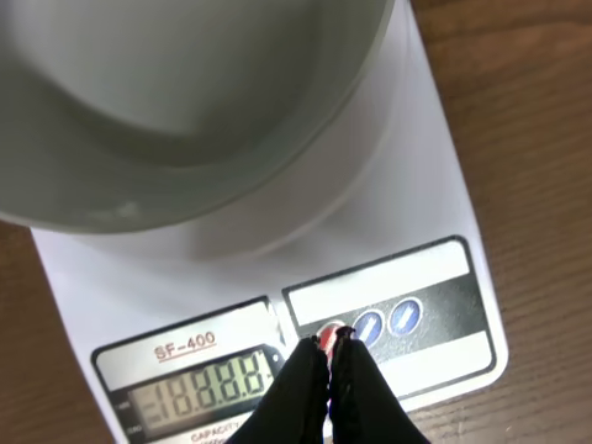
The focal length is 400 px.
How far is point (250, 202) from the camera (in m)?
0.129
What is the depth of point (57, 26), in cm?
11.9
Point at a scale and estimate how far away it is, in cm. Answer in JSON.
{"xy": [194, 297], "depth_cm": 14.1}
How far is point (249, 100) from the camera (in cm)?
12.1
